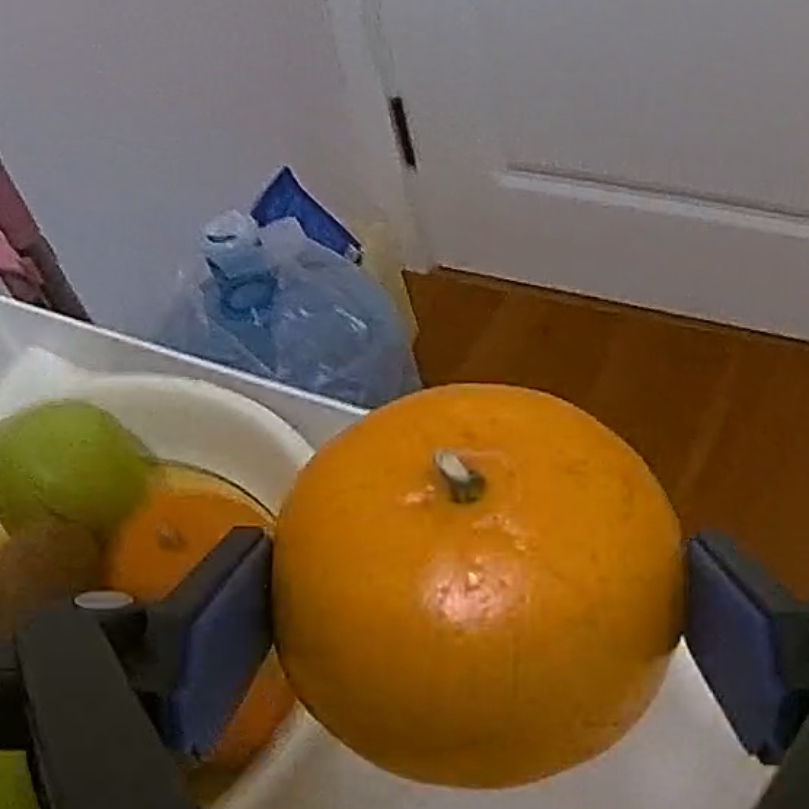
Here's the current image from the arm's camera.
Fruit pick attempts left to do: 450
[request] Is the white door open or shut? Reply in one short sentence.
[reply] The door looks shut.
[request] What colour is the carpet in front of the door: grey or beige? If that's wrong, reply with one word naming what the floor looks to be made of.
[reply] Wood
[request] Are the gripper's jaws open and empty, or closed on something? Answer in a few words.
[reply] Closed on something
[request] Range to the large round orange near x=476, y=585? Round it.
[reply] About 11cm.
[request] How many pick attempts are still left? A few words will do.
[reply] 450 pick attempts
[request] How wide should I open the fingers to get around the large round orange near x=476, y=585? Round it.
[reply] About 5cm.
